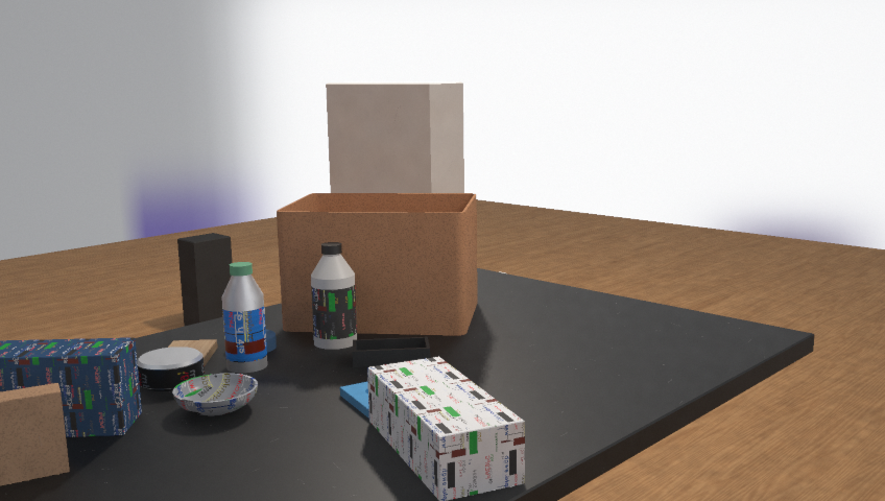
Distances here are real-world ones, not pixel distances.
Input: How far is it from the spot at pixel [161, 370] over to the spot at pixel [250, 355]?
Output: 12.2 cm
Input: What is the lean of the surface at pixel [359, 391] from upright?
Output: 90 deg
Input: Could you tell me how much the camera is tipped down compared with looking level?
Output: 12 deg
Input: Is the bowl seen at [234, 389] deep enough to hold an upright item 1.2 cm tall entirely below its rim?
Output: Yes
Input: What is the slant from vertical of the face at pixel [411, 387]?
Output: 90 deg
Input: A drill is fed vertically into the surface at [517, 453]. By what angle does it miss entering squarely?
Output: 90 deg
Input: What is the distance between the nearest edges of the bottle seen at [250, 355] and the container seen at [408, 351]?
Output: 11.8 cm
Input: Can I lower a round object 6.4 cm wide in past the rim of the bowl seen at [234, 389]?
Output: Yes
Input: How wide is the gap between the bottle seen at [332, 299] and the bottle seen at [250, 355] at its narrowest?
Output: 9.0 cm
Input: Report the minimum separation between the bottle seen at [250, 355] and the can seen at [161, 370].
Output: 3.4 cm
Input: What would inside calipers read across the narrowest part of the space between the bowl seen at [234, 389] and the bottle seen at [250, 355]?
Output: 7.3 cm
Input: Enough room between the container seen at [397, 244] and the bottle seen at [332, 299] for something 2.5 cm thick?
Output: No
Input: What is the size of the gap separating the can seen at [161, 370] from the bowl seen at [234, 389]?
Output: 3.6 cm
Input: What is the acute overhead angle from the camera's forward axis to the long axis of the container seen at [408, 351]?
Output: 85 deg
